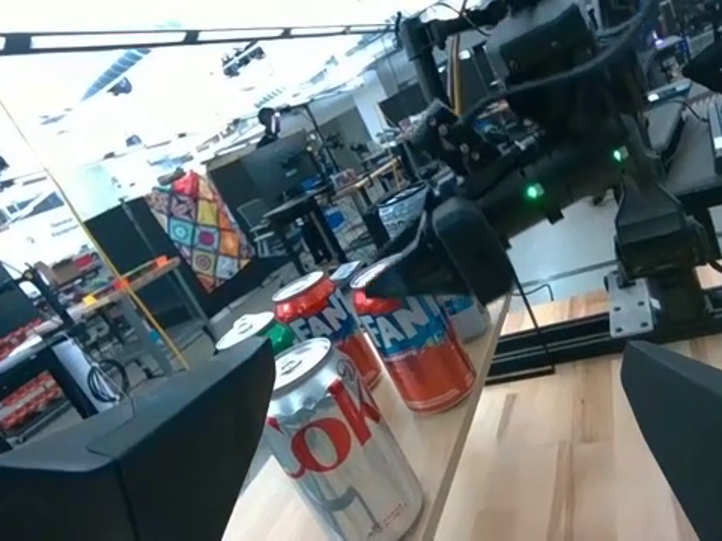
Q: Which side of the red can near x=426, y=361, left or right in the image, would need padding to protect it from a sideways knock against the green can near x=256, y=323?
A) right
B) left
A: B)
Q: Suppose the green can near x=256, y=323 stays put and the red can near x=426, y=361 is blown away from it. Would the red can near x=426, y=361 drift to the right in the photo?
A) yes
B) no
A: A)
